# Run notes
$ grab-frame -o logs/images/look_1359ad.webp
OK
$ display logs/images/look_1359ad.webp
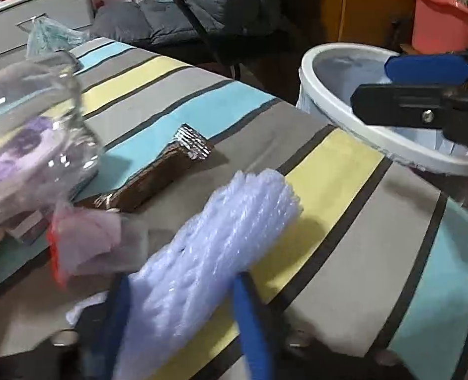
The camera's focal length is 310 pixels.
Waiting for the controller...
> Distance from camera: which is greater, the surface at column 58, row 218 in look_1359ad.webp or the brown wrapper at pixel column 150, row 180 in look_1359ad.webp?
The brown wrapper at pixel column 150, row 180 in look_1359ad.webp.
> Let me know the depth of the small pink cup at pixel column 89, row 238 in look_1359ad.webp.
11.8 centimeters.
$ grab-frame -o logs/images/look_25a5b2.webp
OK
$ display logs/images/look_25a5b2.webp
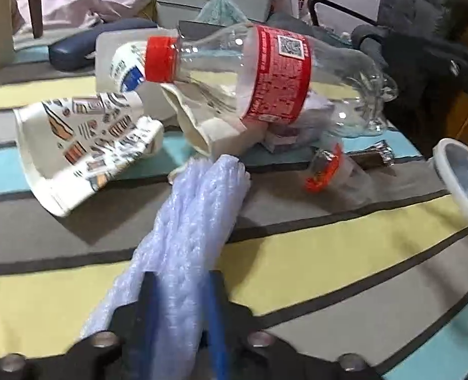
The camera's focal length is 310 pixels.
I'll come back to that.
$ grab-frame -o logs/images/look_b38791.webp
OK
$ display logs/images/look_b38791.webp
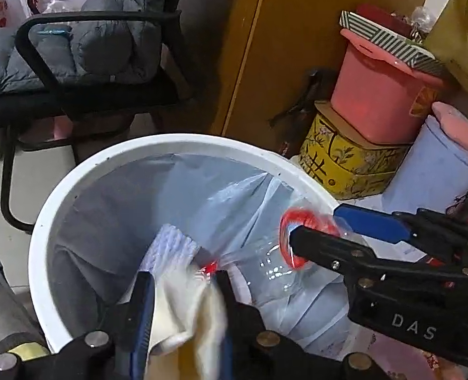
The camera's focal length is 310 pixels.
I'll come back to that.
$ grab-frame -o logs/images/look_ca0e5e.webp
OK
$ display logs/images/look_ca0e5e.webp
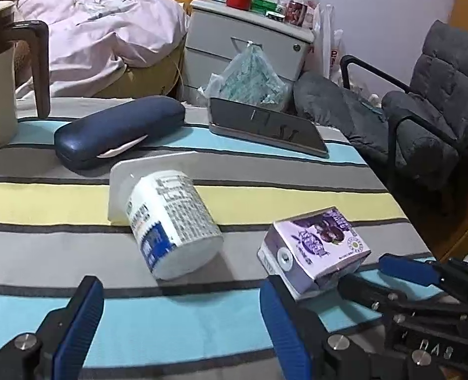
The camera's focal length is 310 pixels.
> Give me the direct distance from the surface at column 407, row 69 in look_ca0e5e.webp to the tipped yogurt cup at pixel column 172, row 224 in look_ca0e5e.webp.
142.8 centimeters.
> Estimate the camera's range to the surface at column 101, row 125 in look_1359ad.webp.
21.9 centimeters.
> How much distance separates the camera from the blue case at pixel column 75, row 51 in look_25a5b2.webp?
25.2 centimeters.
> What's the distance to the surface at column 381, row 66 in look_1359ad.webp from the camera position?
36.8 centimeters.
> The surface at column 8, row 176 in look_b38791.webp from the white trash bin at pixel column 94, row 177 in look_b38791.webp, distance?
50.0 centimeters.
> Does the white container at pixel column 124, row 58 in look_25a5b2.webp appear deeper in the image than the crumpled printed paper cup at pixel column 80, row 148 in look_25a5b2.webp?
Yes.
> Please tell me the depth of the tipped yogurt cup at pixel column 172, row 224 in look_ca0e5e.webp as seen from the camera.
16.3 centimeters.
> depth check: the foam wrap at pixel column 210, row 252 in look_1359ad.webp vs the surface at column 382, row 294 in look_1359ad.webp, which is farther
The surface at column 382, row 294 in look_1359ad.webp.
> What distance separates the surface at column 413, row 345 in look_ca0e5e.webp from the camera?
12.7 centimeters.
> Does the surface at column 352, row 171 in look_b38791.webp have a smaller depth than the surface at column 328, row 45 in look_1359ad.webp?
No.
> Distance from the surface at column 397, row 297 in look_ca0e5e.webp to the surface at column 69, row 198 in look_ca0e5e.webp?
24.1 centimeters.
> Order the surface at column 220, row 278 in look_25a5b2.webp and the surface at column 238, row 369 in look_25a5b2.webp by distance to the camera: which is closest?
The surface at column 238, row 369 in look_25a5b2.webp.
